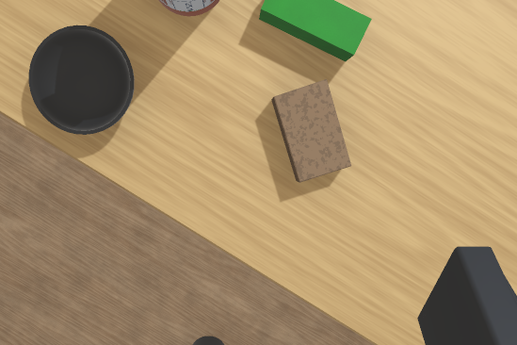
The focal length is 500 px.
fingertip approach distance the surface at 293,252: 224 mm.
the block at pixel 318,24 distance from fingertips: 341 mm.
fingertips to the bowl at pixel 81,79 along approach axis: 318 mm.
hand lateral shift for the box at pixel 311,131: 81 mm right.
